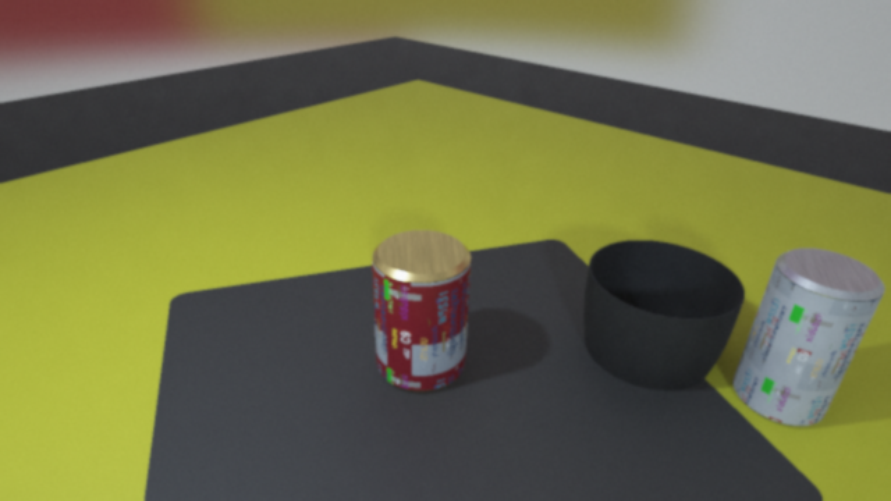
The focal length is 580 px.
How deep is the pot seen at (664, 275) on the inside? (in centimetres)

7.2 cm.

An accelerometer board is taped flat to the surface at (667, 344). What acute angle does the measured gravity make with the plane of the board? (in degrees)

2 degrees.

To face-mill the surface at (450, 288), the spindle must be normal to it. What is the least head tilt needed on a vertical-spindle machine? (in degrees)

90 degrees.

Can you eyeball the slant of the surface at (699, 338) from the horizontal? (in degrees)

89 degrees.

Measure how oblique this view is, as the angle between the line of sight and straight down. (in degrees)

60 degrees.

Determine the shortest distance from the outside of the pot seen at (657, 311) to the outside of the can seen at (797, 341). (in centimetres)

1.1 cm.

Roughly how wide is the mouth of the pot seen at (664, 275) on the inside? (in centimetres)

11.9 cm.

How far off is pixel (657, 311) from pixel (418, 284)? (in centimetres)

26.8 cm.

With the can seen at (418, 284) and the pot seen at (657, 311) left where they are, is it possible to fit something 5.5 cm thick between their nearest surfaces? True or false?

True.

